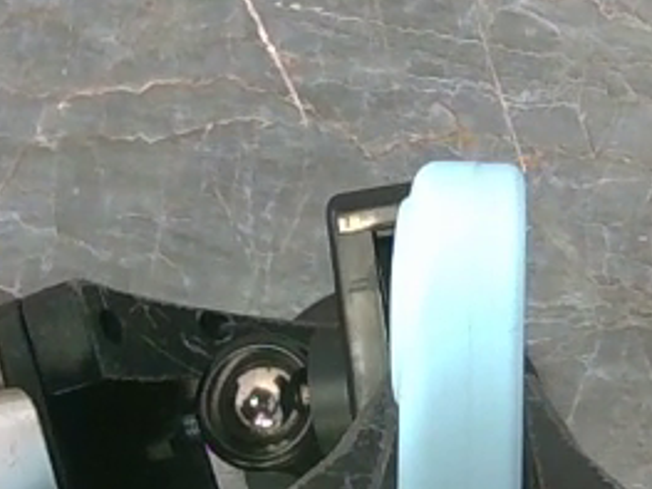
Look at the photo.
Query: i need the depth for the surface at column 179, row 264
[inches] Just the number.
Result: 15.4
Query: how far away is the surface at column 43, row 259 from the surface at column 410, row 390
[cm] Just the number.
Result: 32.9
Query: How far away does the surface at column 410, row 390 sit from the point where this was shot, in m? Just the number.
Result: 0.097
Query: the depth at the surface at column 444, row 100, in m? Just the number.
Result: 0.381
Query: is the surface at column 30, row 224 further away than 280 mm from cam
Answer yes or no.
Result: yes
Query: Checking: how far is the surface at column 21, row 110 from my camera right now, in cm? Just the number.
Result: 41.9
